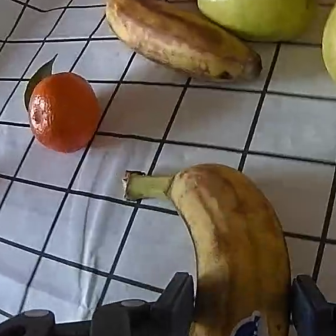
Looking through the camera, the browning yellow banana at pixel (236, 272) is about 13.5 centimetres away.
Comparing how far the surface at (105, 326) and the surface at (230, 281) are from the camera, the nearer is the surface at (105, 326).
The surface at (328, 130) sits 20.5 centimetres from the camera.
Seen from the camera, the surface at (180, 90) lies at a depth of 25.2 centimetres.
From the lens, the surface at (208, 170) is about 16.9 centimetres away.
